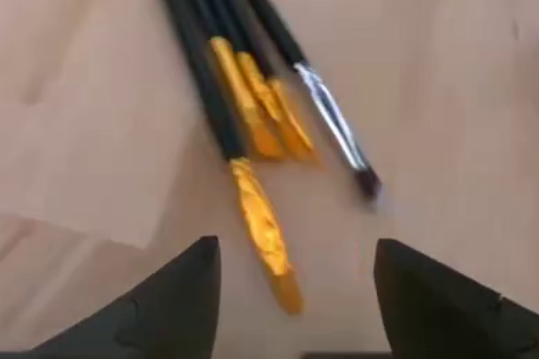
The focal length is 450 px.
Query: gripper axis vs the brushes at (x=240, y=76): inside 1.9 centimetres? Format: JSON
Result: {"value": false}
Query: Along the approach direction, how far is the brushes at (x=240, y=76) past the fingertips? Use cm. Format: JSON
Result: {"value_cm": 4.9}
